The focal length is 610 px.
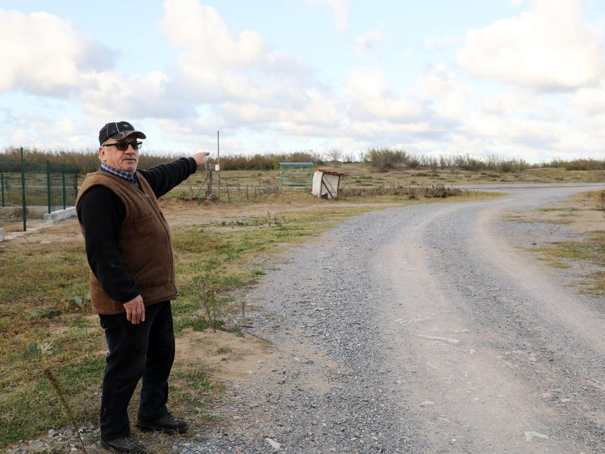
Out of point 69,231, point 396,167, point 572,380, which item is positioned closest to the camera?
point 572,380

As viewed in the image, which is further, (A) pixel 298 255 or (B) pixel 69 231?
(B) pixel 69 231

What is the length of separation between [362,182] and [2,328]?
4093 centimetres

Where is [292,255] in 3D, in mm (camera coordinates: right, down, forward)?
(-200, 558, 12048)

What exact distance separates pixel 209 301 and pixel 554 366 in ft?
12.8

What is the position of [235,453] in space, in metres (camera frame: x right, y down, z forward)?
(-0.42, 1.43, 3.84)

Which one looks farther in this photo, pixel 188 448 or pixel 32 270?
pixel 32 270

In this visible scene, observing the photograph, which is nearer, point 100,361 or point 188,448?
point 188,448

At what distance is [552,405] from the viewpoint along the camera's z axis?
4.68 m

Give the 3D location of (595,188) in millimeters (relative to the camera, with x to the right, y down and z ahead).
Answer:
(19731, -2583, 40954)

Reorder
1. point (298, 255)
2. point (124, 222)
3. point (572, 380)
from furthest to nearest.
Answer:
point (298, 255), point (572, 380), point (124, 222)

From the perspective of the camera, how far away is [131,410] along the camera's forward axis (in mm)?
4298

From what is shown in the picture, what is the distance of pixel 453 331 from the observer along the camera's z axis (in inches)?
262

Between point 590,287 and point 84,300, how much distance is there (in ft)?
23.7

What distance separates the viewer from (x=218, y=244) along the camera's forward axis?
13296 mm

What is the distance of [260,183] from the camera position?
43543 mm

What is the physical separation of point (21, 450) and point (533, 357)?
4.44 meters

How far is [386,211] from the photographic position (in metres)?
23.2

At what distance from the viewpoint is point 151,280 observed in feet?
12.0

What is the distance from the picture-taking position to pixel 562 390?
5.00m

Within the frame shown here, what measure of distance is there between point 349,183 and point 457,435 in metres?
41.4

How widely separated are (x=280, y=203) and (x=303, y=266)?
60.7ft

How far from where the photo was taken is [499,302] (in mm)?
8123
